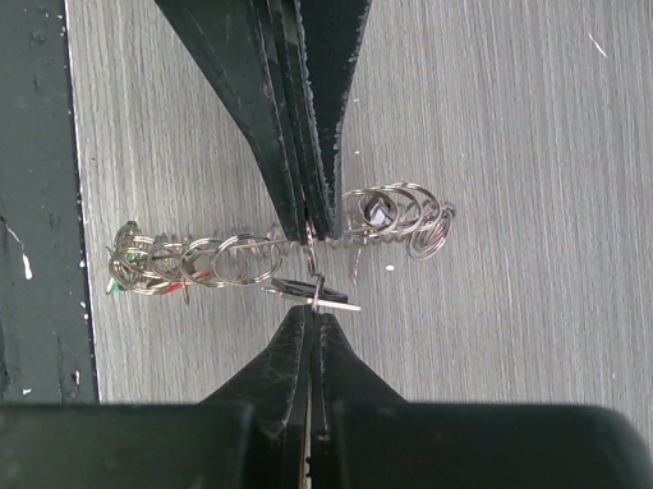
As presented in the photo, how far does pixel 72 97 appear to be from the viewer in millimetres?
288

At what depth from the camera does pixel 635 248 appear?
0.392 metres

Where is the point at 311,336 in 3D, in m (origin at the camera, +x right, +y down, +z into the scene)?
(-0.004, 0.022, 0.117)

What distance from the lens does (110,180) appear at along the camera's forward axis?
0.293 metres

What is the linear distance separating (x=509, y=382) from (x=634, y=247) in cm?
14.9

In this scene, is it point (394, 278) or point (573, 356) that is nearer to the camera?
point (394, 278)

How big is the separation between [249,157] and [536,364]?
253 mm

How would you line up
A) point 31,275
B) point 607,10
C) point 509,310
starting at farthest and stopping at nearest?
point 607,10 → point 509,310 → point 31,275

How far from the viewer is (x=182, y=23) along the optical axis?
8.8 centimetres

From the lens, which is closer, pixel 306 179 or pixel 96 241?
pixel 306 179

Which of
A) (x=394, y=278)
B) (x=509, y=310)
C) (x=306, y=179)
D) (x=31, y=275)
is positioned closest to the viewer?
(x=306, y=179)

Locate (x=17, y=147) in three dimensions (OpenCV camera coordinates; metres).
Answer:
(-0.175, -0.055, 0.280)

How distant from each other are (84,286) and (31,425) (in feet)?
0.928

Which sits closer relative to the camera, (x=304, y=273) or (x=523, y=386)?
(x=304, y=273)

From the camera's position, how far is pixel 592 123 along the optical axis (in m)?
0.383

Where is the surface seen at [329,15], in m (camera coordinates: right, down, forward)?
(0.000, -0.041, 0.091)

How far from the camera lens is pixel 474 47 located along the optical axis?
0.357m

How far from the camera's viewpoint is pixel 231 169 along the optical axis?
1.022 ft

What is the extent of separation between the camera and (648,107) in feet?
1.302

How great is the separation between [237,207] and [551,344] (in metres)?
0.250

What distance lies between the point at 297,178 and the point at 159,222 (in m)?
0.202

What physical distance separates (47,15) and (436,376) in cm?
33.0

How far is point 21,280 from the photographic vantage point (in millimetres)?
279
